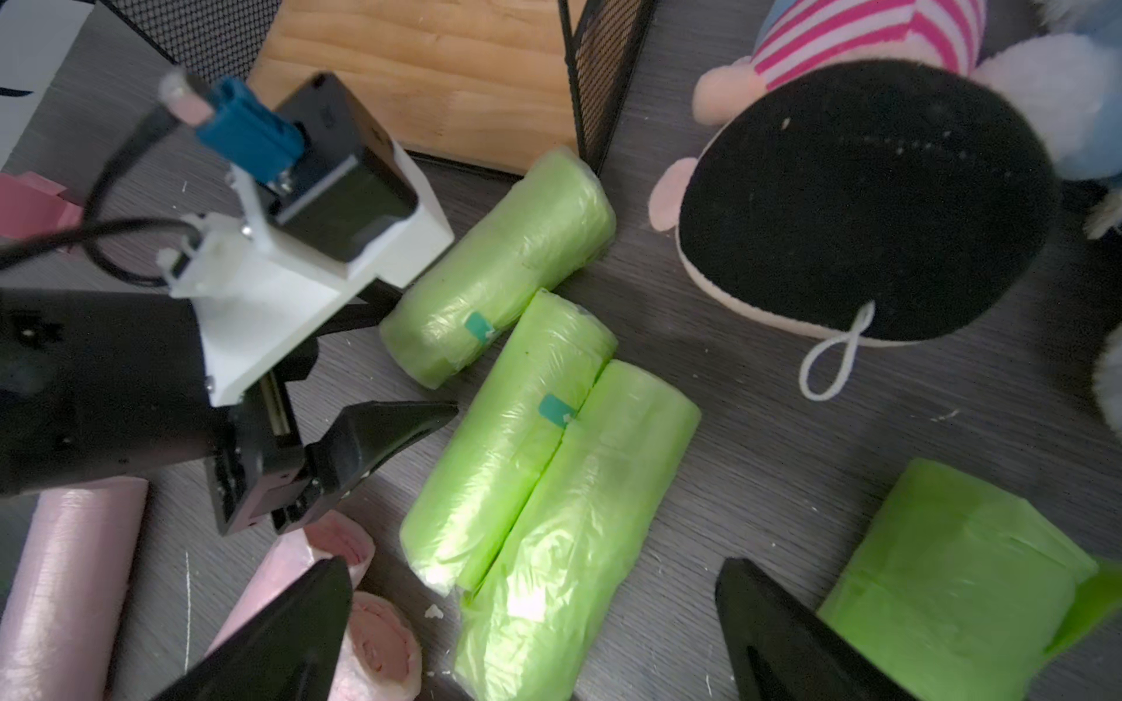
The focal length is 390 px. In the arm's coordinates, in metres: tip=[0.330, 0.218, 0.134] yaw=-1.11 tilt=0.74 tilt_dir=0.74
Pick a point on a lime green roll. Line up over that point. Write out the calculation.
Lime green roll: at (558, 349)
Spot straight below the gripper: (583, 529)
Error right in the picture ≈ -0.011 m
Error up in the picture ≈ 0.072 m
Picture right, in the arm's axes = (cos(yaw), sin(yaw)) = (cos(-1.11), sin(-1.11)) = (0.445, -0.896)
Picture up, in the arm's axes = (-sin(yaw), cos(yaw)) = (0.896, 0.445)
Move = error right · picture right + error up · picture up = -0.011 · (0.445, -0.896) + 0.072 · (0.896, 0.445) = (0.060, 0.042) m
New position = tip + move = (0.330, 0.218) + (0.060, 0.042) = (0.390, 0.260) m
Length of the move = √(0.060² + 0.042²) = 0.073 m
Lined up already (within 0.02 m)? 0.073 ≥ 0.02, so no
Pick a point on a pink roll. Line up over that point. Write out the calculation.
Pink roll: at (76, 604)
Spot straight below the gripper: (583, 529)
Error right in the picture ≈ -0.315 m
Error up in the picture ≈ -0.059 m
Picture right, in the arm's axes = (cos(yaw), sin(yaw)) = (cos(-1.11), sin(-1.11)) = (0.445, -0.896)
Picture up, in the arm's axes = (-sin(yaw), cos(yaw)) = (0.896, 0.445)
Move = error right · picture right + error up · picture up = -0.315 · (0.445, -0.896) + (-0.059) · (0.896, 0.445) = (-0.193, 0.256) m
New position = tip + move = (0.330, 0.218) + (-0.193, 0.256) = (0.137, 0.474) m
Length of the move = √((-0.193)² + 0.256²) = 0.321 m
Lined up already (within 0.02 m)? 0.321 ≥ 0.02, so no
